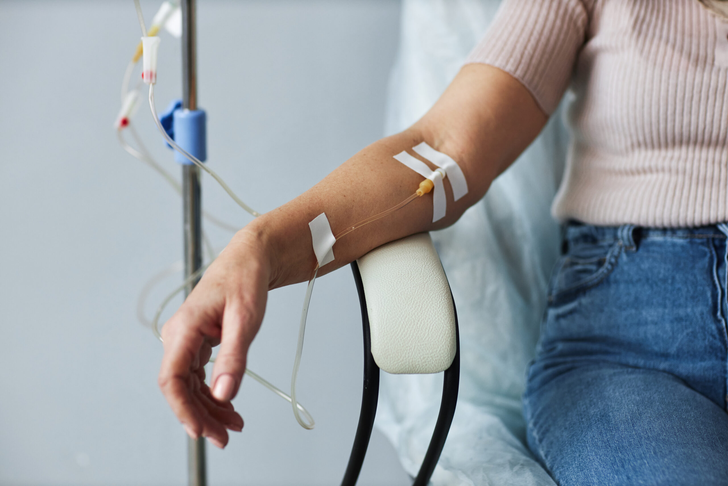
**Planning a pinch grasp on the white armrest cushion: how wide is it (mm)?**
around 74 millimetres

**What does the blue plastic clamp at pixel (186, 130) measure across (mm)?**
around 51 millimetres

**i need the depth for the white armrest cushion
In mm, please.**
around 581 millimetres

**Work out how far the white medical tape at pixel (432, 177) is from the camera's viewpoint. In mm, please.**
around 664 millimetres

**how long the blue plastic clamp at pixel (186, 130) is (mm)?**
around 75 millimetres

